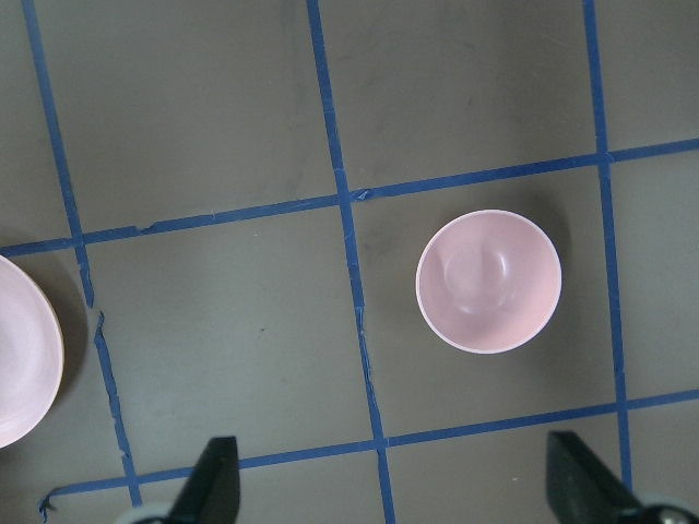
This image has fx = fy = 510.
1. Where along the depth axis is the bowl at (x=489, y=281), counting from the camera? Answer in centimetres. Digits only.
46.5
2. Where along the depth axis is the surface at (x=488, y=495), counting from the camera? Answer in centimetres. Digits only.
49.9
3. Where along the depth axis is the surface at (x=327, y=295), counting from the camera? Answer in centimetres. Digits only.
46.8
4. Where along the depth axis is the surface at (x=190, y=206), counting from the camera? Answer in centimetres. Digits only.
45.4
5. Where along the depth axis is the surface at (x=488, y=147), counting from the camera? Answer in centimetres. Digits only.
45.2
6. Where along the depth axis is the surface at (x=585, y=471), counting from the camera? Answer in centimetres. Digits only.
12.2
